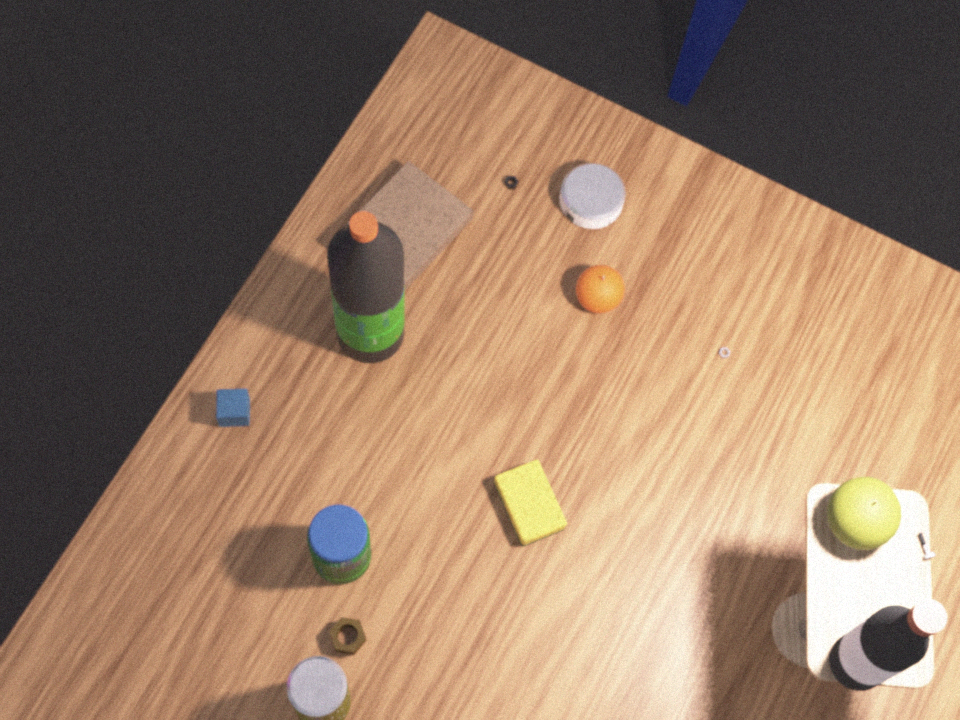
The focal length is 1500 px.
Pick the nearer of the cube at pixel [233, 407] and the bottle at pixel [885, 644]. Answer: The bottle.
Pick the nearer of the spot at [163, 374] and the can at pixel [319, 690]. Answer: The can at pixel [319, 690].
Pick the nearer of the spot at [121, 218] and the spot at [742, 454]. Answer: The spot at [742, 454].
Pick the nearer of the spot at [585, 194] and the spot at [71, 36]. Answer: The spot at [585, 194].
